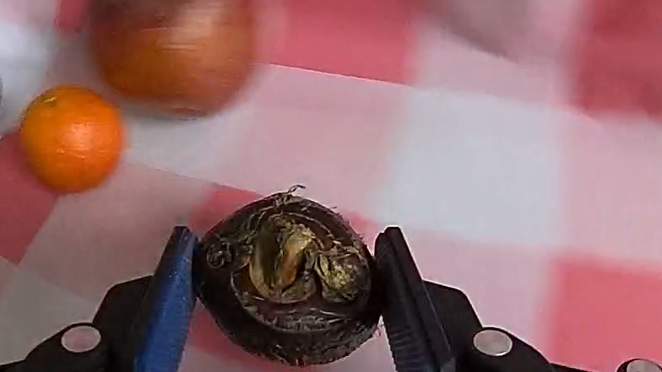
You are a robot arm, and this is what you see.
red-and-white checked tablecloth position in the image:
[536, 145]
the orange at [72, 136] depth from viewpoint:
16.3 centimetres
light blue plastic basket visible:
No
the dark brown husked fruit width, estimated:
3.5 centimetres
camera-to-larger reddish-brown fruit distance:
16.5 centimetres
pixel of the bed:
No bed visible
